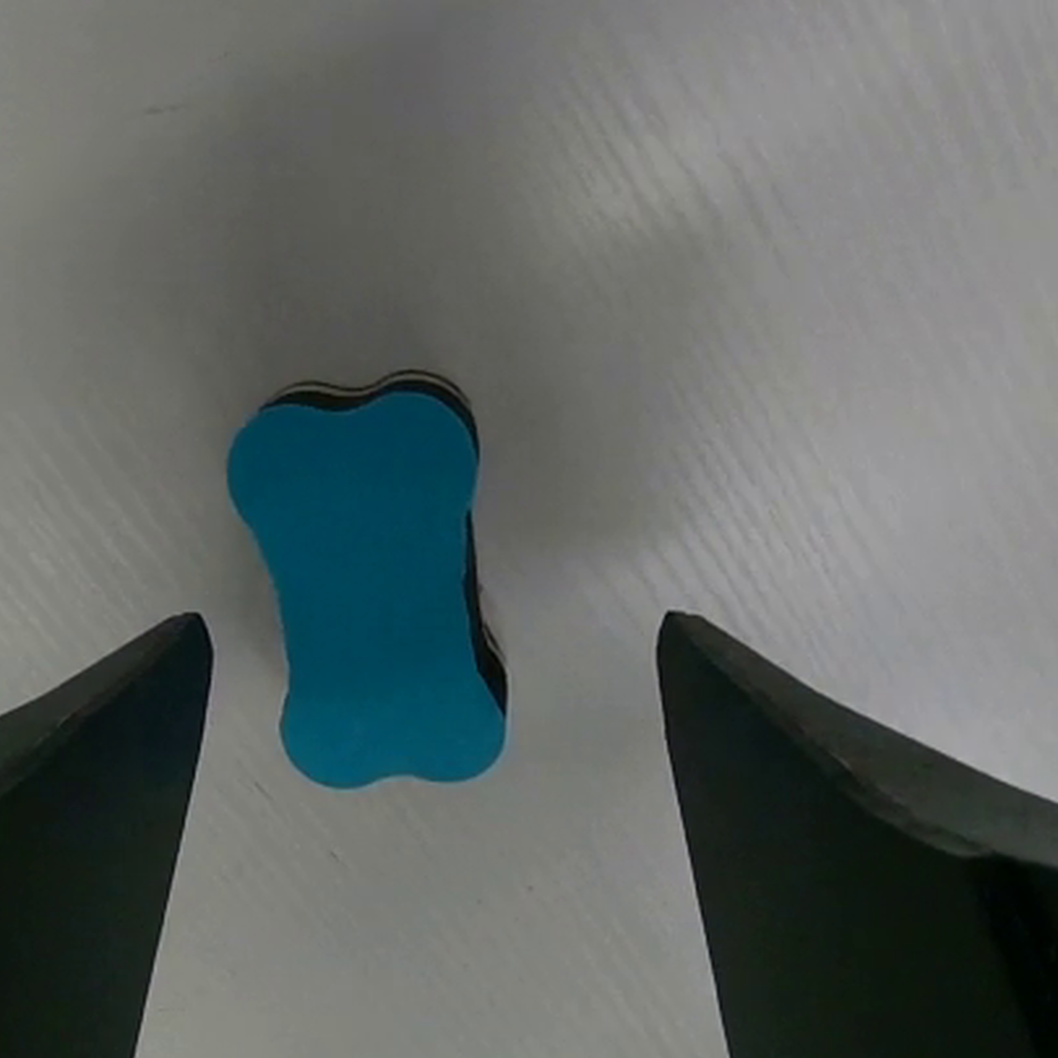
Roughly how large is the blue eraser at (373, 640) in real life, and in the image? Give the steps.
Physical size ≈ 7.0 cm
Endpoints: (345, 390), (389, 776)
Apparent size = √((389 - 345)² + (776 - 390)²) = 388 px
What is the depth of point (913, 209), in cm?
16.2
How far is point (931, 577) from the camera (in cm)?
18.4
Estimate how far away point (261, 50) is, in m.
0.159
